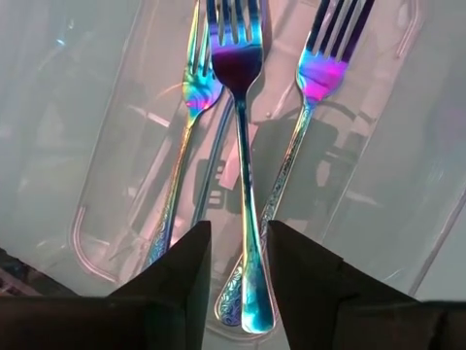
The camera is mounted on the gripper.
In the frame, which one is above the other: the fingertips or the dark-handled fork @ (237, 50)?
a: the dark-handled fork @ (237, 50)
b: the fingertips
a: the dark-handled fork @ (237, 50)
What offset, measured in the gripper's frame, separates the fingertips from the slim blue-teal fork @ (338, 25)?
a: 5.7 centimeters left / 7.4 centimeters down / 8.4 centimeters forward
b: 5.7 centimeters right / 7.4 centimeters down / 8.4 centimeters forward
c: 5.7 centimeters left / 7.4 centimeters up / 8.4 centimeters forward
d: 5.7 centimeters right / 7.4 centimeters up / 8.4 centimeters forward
d: 5.7 centimeters right / 7.4 centimeters up / 8.4 centimeters forward
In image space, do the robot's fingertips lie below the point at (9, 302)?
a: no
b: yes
a: no
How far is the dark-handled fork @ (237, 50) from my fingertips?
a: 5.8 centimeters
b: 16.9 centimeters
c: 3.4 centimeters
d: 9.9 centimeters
d: 9.9 centimeters
